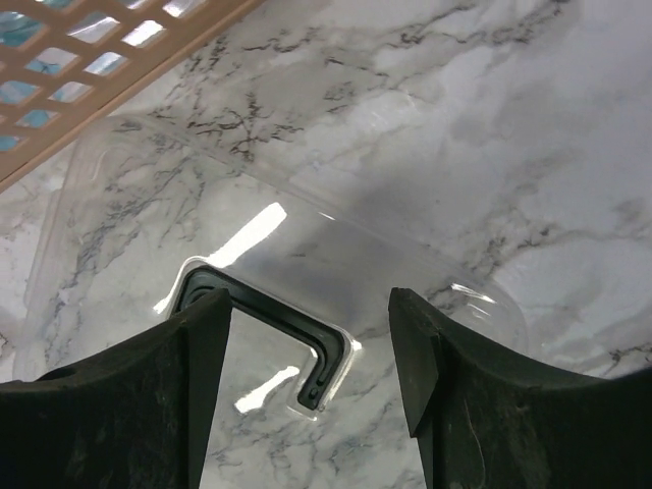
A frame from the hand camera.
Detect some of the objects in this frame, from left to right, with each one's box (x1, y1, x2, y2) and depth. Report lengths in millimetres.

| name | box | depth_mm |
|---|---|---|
| beige plastic basket | [0, 0, 263, 191] | 159 |
| clear plastic lid | [14, 117, 526, 488] | 198 |

